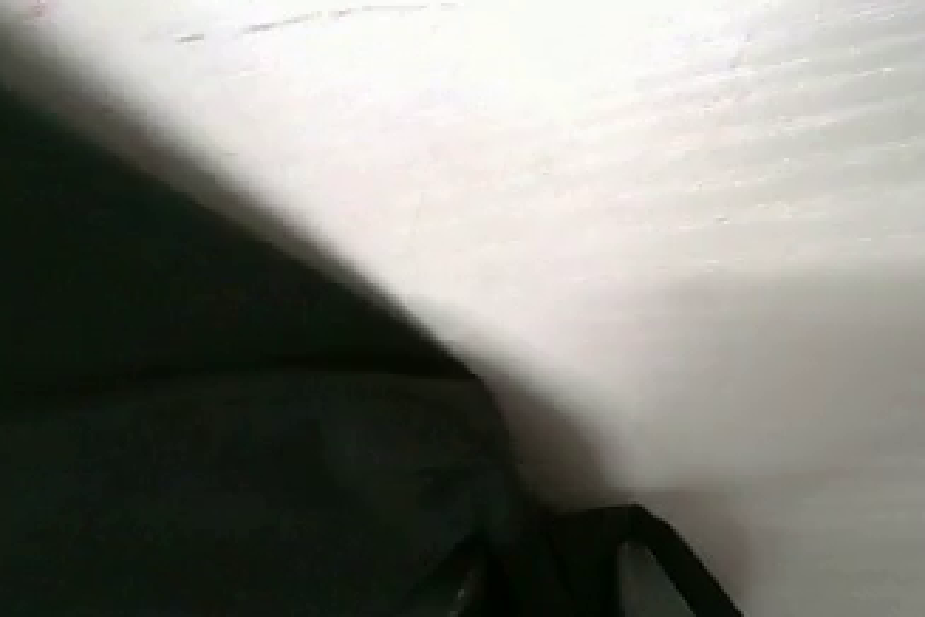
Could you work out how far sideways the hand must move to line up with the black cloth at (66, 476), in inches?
2.7 inches to the left, more or less.
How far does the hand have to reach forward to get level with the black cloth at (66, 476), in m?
Around 0.010 metres forward.
